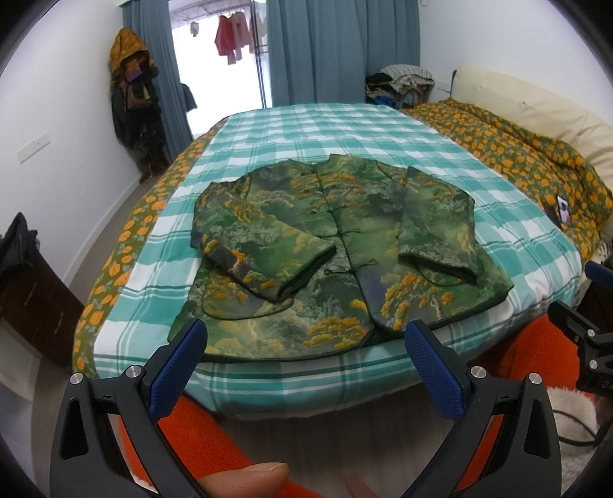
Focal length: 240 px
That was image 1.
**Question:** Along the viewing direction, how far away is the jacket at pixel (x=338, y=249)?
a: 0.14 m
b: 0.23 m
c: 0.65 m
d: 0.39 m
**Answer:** d: 0.39 m

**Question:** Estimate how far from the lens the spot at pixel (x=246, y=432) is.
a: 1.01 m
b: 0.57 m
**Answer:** b: 0.57 m

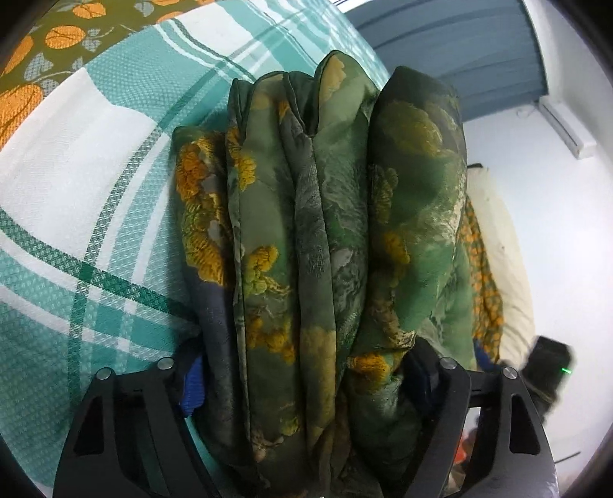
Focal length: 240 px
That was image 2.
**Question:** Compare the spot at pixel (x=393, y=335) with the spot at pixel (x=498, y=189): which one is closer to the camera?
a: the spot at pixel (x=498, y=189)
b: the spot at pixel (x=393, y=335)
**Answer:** b: the spot at pixel (x=393, y=335)

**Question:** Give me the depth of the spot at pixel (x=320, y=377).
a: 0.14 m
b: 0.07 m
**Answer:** b: 0.07 m

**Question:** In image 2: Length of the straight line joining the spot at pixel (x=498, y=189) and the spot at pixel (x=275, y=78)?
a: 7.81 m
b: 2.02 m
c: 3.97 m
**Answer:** b: 2.02 m

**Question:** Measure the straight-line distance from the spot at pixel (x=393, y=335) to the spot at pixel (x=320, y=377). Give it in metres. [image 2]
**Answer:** 0.03 m

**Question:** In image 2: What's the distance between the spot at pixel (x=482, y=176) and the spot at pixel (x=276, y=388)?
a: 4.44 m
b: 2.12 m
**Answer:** b: 2.12 m

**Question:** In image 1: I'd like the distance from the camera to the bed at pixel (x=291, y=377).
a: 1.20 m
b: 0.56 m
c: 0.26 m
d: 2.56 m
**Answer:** c: 0.26 m

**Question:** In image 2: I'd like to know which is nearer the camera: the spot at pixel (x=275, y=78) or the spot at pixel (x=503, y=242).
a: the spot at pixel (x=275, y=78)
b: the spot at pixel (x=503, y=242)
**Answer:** a: the spot at pixel (x=275, y=78)

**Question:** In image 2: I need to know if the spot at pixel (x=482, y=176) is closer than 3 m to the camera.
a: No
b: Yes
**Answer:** b: Yes

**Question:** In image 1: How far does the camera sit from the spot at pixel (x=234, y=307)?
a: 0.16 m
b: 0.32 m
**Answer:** b: 0.32 m

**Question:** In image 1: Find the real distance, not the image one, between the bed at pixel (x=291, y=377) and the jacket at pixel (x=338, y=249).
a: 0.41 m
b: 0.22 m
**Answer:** b: 0.22 m

